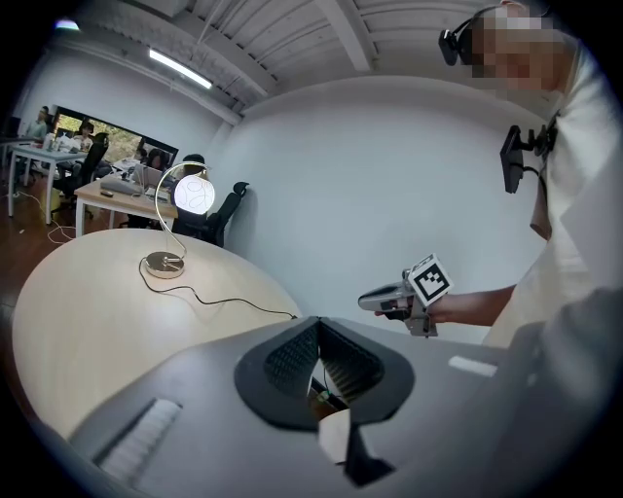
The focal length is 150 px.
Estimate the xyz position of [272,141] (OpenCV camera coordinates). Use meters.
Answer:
(-0.488, -1.270, 1.507)

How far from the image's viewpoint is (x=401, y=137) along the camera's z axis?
787 millimetres

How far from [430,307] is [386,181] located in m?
0.839

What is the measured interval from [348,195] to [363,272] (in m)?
0.518

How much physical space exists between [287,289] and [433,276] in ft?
3.350

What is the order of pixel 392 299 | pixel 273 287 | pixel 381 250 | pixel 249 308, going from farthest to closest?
pixel 381 250
pixel 273 287
pixel 249 308
pixel 392 299

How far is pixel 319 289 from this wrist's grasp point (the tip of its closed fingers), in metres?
0.901

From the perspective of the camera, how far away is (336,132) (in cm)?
105.7

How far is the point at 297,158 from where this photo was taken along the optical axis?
124.3 centimetres

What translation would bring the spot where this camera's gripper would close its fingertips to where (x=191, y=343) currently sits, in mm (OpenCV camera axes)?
(-301, 180, 146)

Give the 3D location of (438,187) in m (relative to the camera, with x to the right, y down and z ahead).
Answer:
(0.729, -0.350, 0.666)

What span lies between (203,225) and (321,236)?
44.71 inches

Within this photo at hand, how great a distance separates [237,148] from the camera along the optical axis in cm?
200.8

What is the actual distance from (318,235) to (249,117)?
2.804 m

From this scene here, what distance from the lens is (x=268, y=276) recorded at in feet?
2.581

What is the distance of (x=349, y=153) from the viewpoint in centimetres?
97.7

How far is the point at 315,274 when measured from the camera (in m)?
1.009

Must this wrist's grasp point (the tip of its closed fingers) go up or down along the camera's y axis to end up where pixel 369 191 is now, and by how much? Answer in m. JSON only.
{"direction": "up", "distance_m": 0.417}

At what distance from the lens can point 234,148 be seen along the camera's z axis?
6.825ft

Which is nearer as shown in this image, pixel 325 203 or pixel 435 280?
pixel 435 280

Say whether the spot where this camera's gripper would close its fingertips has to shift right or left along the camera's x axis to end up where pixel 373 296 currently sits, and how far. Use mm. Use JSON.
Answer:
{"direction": "right", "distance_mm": 125}

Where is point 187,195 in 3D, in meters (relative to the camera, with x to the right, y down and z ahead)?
(-0.366, -0.153, 0.340)

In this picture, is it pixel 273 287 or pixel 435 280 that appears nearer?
pixel 435 280

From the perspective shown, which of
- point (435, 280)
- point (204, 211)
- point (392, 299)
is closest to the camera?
point (435, 280)

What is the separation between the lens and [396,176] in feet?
2.620

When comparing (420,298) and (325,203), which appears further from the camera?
(325,203)

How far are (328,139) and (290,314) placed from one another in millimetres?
1329
